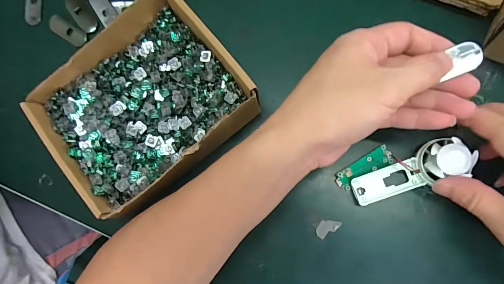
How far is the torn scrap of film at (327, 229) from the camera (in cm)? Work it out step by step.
Edges: (317, 236), (340, 221)
Actual span ≈ 2.4 cm
Span in the image = √((340 - 317)² + (236 - 221)²) = 27 px
Focal length ≈ 310 px
Distance = focal length · actual span / span in the image = 310 · 2.4 / 27 = 27.6 cm
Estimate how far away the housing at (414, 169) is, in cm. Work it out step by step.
Edges: (350, 186), (478, 151)
Actual span ≈ 11.0 cm
Span in the image = √((478 - 350)² + (186 - 151)²) = 133 px
Distance = focal length · actual span / span in the image = 310 · 11.0 / 133 = 25.6 cm
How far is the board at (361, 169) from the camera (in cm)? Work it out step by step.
Edges: (336, 183), (391, 152)
Actual span ≈ 5.5 cm
Span in the image = √((391 - 336)² + (183 - 152)²) = 63 px
Distance = focal length · actual span / span in the image = 310 · 5.5 / 63 = 27.1 cm
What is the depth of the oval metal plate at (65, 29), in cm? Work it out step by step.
Edges: (49, 19), (85, 43)
Actual span ≈ 4.6 cm
Span in the image = √((85 - 49)² + (43 - 19)²) = 43 px
Distance = focal length · actual span / span in the image = 310 · 4.6 / 43 = 33.2 cm
